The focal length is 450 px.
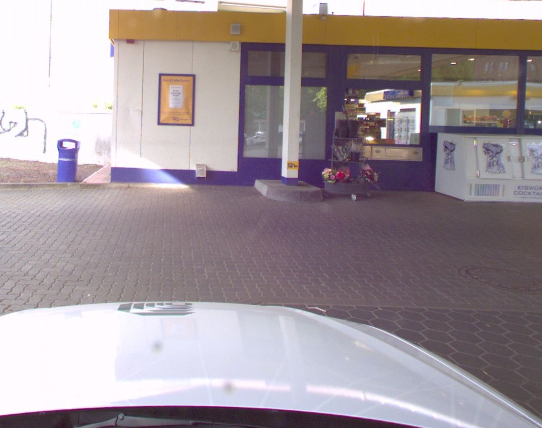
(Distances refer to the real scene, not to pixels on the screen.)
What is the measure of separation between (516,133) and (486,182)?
5.66 ft

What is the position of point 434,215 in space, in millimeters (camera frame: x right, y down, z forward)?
(2386, -51, 8084)

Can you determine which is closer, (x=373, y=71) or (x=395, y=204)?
(x=395, y=204)

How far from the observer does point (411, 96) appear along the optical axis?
10.1m

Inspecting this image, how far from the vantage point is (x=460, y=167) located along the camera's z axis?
31.5 ft

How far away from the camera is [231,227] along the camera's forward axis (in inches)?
256

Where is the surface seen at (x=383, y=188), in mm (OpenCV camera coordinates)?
(2139, -568, 10230)

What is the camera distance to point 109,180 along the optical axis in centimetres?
890

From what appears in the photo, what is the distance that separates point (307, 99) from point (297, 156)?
150 centimetres

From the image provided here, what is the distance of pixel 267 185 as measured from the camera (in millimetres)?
8626

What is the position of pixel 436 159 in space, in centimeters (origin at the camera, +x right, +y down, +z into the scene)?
(315, -114, 1031)

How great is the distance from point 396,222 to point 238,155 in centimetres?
334

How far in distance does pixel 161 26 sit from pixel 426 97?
5539 millimetres

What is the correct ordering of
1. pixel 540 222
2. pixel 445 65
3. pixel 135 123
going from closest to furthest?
pixel 540 222 < pixel 135 123 < pixel 445 65

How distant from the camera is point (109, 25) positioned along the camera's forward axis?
8.25m

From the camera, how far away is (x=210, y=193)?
8801mm

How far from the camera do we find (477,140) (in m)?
9.52

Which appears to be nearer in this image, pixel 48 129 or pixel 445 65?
pixel 445 65

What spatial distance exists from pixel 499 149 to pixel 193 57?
587cm

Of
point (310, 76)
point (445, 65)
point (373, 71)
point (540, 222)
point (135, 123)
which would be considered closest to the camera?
point (540, 222)

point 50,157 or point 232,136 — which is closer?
point 232,136

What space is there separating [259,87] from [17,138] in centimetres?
1026

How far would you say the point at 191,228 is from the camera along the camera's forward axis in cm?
624
